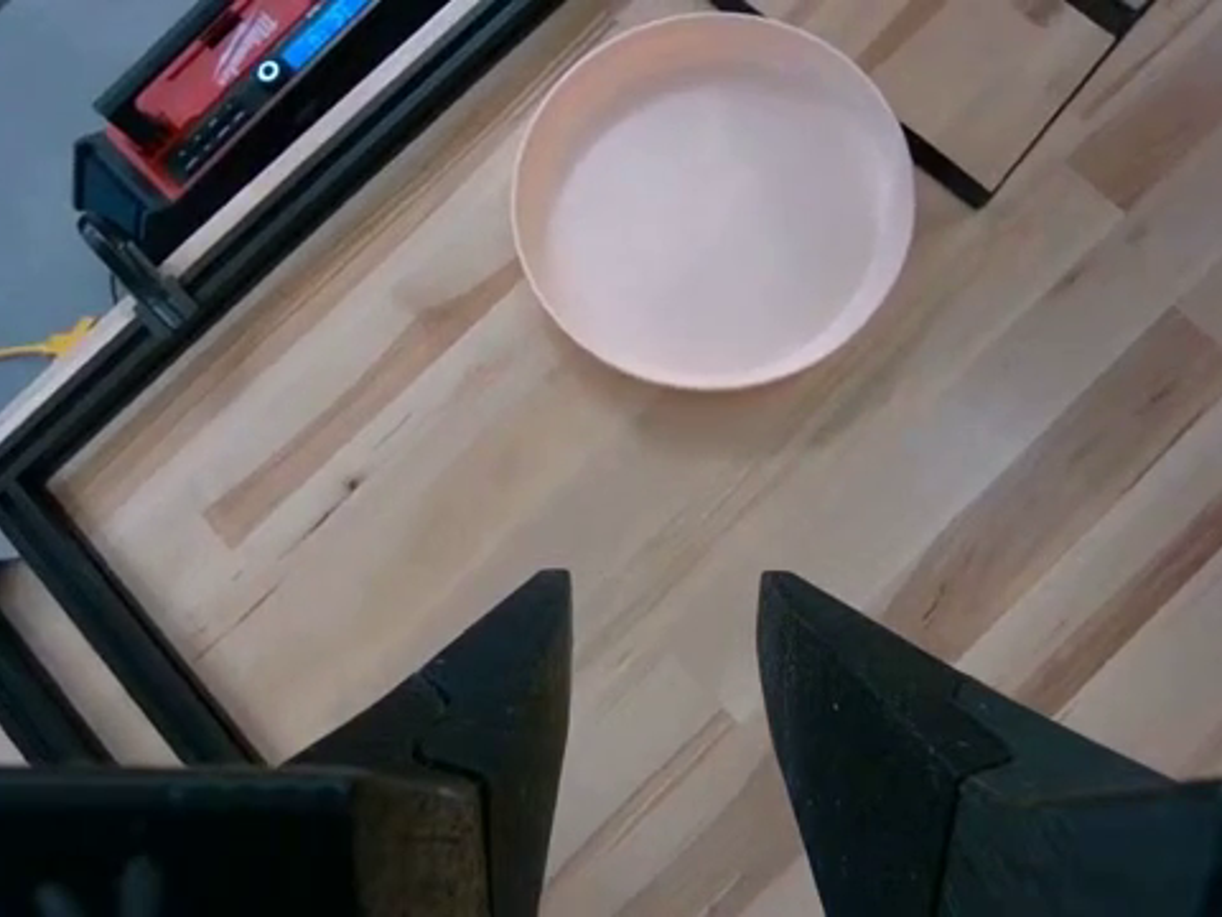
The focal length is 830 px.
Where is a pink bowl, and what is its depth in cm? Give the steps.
Position in the image: (711, 189)
Endpoints: (510, 202), (915, 202)
Span in the image = 915 - 510 = 405 px
Actual span ≈ 18.9 cm
Distance from the camera = focal length * actual span / span in the image = 830 * 18.9 / 405 = 38.7 cm
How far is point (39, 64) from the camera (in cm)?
143.3
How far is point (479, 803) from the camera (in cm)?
5.4
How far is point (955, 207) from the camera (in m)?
0.393
